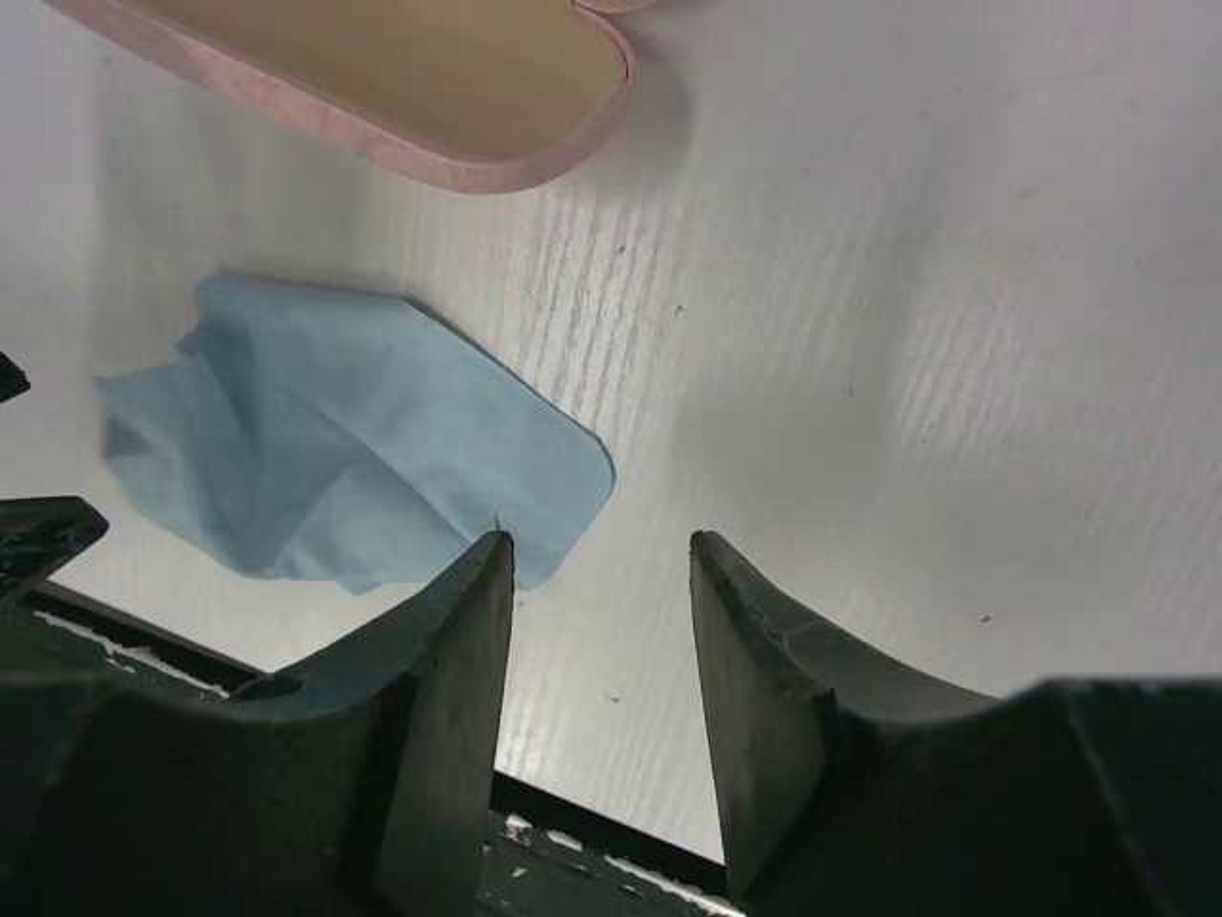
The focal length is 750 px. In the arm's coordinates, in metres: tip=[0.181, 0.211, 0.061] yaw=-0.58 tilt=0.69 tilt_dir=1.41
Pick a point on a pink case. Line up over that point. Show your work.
Pink case: at (325, 71)
Spot straight below the gripper: (665, 473)
Offset right in the image ≈ -0.060 m
Offset up in the image ≈ 0.092 m
Image right, in the arm's axes = (cos(yaw), sin(yaw)) = (cos(-0.58), sin(-0.58)) = (0.836, -0.548)
Image up, in the arm's axes = (-sin(yaw), cos(yaw)) = (0.548, 0.836)
Move = offset right × image right + offset up × image up = -0.060 × (0.836, -0.548) + 0.092 × (0.548, 0.836) = (0.000, 0.110) m
New position = tip + move = (0.181, 0.211) + (0.000, 0.110) = (0.181, 0.321) m
Length of the move = √(0.000² + 0.110²) = 0.110 m
Already lined up (within 0.02 m)? 0.110 ≥ 0.02, so no
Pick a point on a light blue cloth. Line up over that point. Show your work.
Light blue cloth: at (329, 438)
Spot straight below the gripper: (665, 473)
Offset right in the image ≈ -0.106 m
Offset up in the image ≈ 0.002 m
Image right, in the arm's axes = (cos(yaw), sin(yaw)) = (cos(-0.58), sin(-0.58)) = (0.836, -0.548)
Image up, in the arm's axes = (-sin(yaw), cos(yaw)) = (0.548, 0.836)
Move = offset right × image right + offset up × image up = -0.106 × (0.836, -0.548) + 0.002 × (0.548, 0.836) = (-0.088, 0.060) m
New position = tip + move = (0.181, 0.211) + (-0.088, 0.060) = (0.093, 0.271) m
Length of the move = √((-0.088)² + 0.060²) = 0.107 m
Already lined up (within 0.02 m)? 0.107 ≥ 0.02, so no
